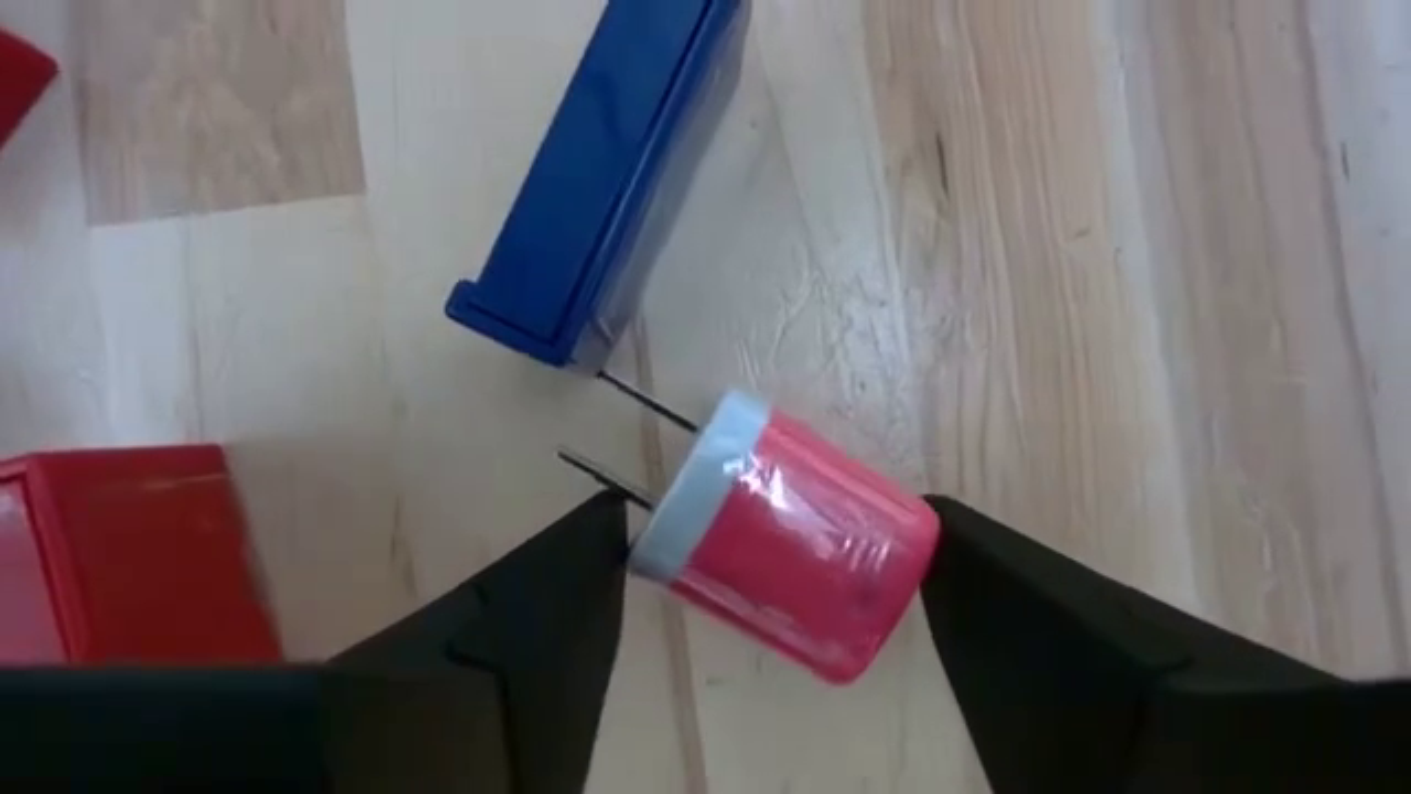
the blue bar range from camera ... 8.7 cm.
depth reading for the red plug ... 8.5 cm.
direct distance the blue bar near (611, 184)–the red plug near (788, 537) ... 4.7 cm.
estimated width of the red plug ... 3.2 cm.
